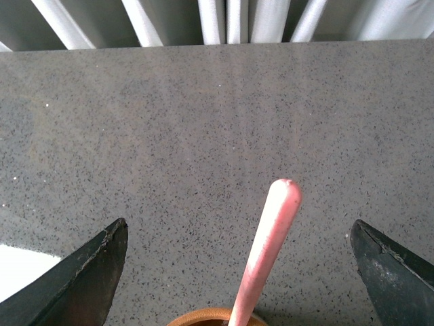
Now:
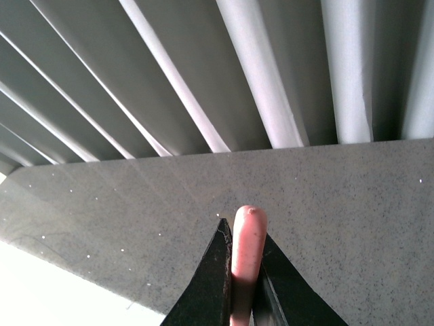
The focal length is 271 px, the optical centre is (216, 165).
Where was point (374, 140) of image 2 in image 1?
[169, 45]
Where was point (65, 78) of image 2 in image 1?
out of view
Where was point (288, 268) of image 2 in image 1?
on the gripper
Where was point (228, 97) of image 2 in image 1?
out of view
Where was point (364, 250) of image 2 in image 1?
[118, 159]
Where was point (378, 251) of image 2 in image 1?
[130, 160]
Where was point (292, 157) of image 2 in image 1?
[79, 60]
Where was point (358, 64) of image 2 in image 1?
out of view
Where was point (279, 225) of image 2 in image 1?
[39, 137]
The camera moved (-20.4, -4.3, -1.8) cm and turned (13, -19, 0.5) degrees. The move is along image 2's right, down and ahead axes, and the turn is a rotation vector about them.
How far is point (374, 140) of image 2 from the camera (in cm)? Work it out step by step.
Match in image 1: (169, 45)
Lens distortion: small
Without the rotation = (169, 45) rotated by (-13, 19, -0.5) degrees = (259, 113)
Shift in x = 259 - 374 = -115 px
Pixels from centre = 259 - 216 = 43 px
Depth = (focal length × move right - pixels from centre × move ahead) / shift = (271 × (-20.4) - 43 × (-1.8)) / (-115) = (-5528.4 - (-77.4)) / (-115) = -5451 / (-115) = 47.4 cm
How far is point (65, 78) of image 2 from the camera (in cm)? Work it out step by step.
Match in image 1: out of view, so can't triangulate
Depth ≈ 53.0 cm
